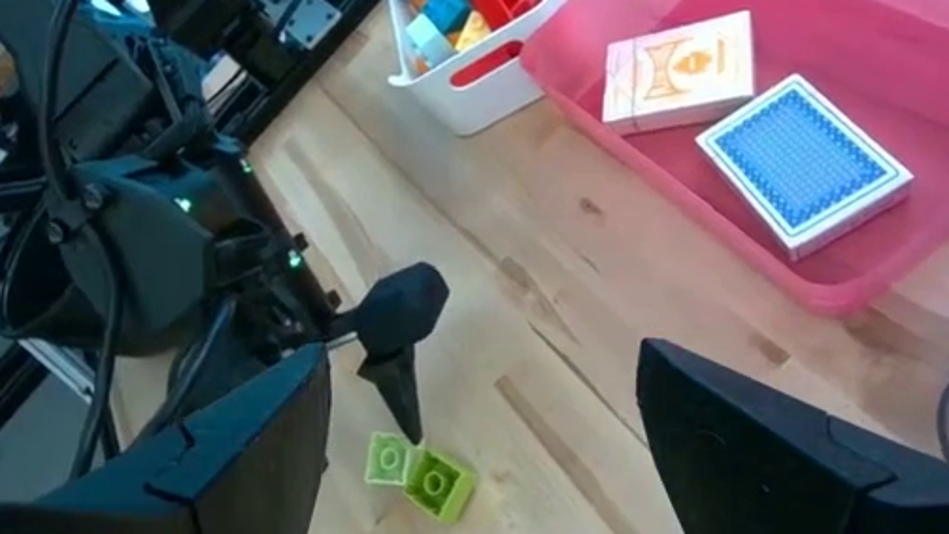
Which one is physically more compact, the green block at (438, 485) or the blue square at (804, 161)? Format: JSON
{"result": "green block"}
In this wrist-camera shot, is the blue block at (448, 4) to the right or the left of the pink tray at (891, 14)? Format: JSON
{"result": "left"}
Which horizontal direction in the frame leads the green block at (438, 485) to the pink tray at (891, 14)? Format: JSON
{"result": "right"}
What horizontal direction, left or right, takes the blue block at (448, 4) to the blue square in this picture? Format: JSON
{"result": "right"}
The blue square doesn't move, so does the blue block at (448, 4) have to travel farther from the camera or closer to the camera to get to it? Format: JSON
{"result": "closer"}
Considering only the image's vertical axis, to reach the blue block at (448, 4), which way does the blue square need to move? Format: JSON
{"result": "up"}
